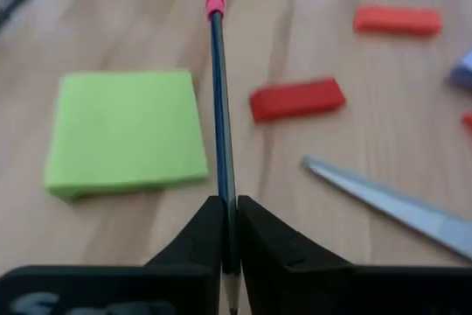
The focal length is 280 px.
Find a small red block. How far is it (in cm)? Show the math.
Position in the image: (312, 97)
Edges: (251, 106), (341, 92)
Span in pixels = √((341 - 251)² + (106 - 92)²) = 91 px
Real span ≈ 4.9 cm
Distance = focal length × real span / span in pixels = 280 × 4.9 / 91 = 15.1 cm
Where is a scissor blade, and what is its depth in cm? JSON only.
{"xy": [454, 231], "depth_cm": 11.3}
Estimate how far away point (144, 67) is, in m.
0.190
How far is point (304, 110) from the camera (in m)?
0.153
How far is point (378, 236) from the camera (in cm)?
11.9
